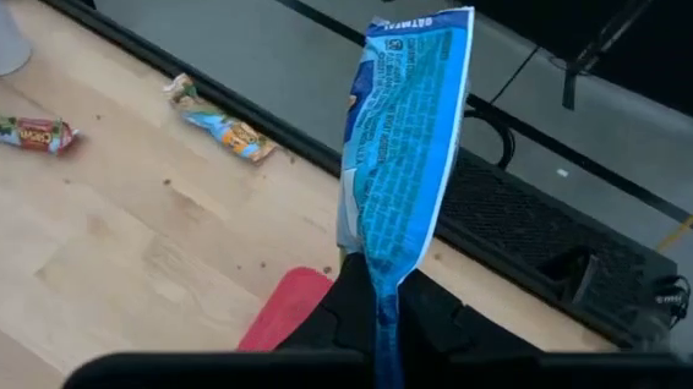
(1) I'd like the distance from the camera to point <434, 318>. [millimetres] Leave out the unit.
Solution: 68
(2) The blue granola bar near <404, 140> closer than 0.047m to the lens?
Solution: No
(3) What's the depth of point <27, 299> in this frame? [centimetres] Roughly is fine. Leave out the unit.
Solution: 34
